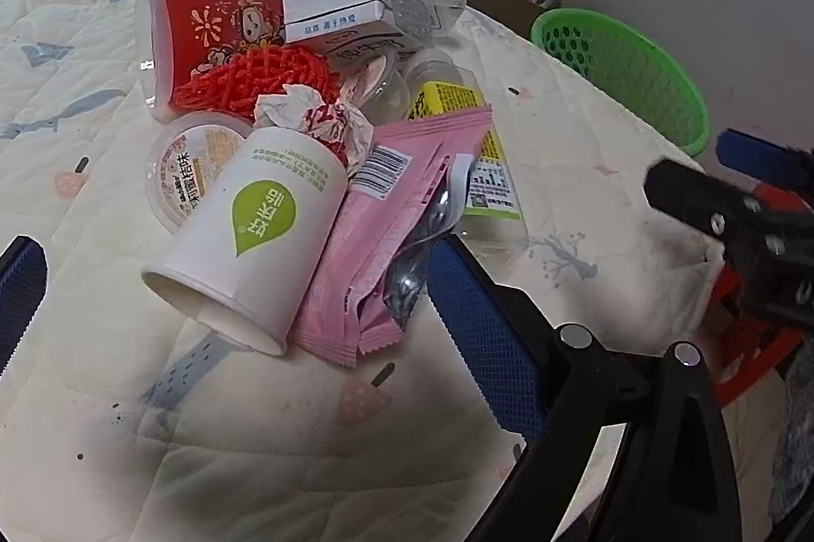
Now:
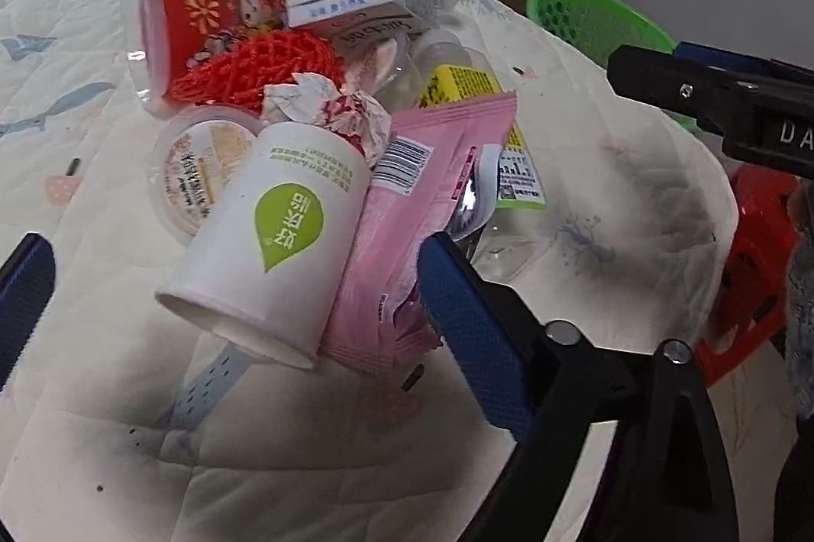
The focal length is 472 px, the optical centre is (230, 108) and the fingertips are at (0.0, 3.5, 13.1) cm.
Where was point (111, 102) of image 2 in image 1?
[121, 108]
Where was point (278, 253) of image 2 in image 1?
[249, 240]
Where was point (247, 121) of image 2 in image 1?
[240, 127]
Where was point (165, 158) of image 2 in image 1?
[162, 156]
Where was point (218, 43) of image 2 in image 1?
[219, 55]
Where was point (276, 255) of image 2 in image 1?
[247, 242]
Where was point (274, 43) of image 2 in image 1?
[269, 56]
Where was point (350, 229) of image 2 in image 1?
[326, 227]
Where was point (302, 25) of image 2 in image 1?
[298, 41]
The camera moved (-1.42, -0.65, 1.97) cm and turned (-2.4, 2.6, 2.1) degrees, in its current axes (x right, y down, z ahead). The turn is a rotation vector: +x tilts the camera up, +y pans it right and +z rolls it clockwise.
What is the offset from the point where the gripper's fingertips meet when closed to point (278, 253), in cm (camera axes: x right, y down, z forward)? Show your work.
Same point in image 1: (249, 240)
Lens distortion: small
With the camera's turn undone = (249, 240) rotated by (2.4, -2.6, -2.1) degrees = (232, 218)
Shift in x = 232 − 278 = -46 px
Pixels from centre = 232 − 230 = 2 px
Depth = (focal length × move right − pixels from centre × move ahead) ÷ shift = (472 × (-1.42) − 2 × 1.97) ÷ (-46) = (-670.24 − 3.94) ÷ (-46) = -674.18 ÷ (-46) = 14.7 cm
Right of the camera ≈ 1.5 cm
Down from the camera ≈ 4.7 cm
Offset = (right, down, depth) − fingertips = (1.5, 4.7, 14.7) − (0.0, 3.5, 13.1) = (1.5, 1.2, 1.6) cm
Between the fingers? maybe
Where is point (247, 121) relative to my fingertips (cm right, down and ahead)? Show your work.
Same point in image 1: (240, 127)
Lens distortion: small
With the camera's turn undone = (240, 127) rotated by (2.4, -2.6, -2.1) degrees = (219, 107)
Shift in x = 219 − 247 = -28 px
Pixels from centre = 219 − 230 = -11 px
Depth = (focal length × move right − pixels from centre × move ahead) ÷ shift = (472 × (-1.42) − (-11) × 1.97) ÷ (-28) = (-670.24 − (-21.67)) ÷ (-28) = -648.57 ÷ (-28) = 23.2 cm
Right of the camera = (x − centre x) × depth ÷ focal length = (247 − 230) × 23.2 ÷ 472 = 0.8 cm
Down from the camera = (y − centre y) × depth ÷ focal length = (121 − 108) × 23.2 ÷ 472 = 0.6 cm
Offset = (right, down, depth) − fingertips = (0.8, 0.6, 23.2) − (0.0, 3.5, 13.1) = (0.8, -2.9, 10.1) cm
Between the fingers? no
